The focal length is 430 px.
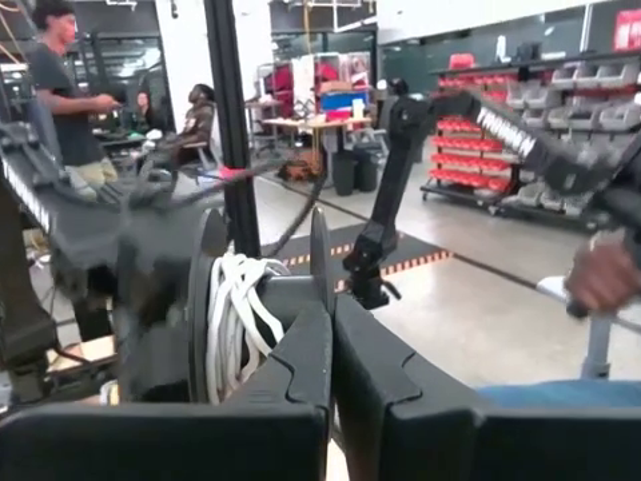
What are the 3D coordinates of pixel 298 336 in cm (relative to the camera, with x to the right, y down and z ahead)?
(-0.4, 1.8, 8.0)

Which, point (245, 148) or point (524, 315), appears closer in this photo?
point (245, 148)

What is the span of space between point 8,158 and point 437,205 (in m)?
4.024

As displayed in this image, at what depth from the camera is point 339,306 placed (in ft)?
0.318

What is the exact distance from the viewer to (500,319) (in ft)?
7.241

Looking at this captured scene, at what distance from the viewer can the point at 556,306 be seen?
2.285 meters

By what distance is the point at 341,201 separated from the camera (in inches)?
179.41

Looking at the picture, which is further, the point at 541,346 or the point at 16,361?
the point at 541,346

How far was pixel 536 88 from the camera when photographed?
10.738 feet

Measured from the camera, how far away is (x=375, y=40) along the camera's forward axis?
553.9 cm

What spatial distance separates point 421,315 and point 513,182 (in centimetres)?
184.6

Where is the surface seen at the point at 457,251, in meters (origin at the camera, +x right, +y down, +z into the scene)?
(0.939, 0.079, 3.054)

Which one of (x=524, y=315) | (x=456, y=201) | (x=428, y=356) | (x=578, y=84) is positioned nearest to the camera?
(x=428, y=356)

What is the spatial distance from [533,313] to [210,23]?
2.155 meters

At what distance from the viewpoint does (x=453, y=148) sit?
3.977m

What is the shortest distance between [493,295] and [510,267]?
0.422 metres

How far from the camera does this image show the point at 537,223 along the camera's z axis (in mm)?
3469

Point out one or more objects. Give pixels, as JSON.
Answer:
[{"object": "small black reel", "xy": [200, 314]}]
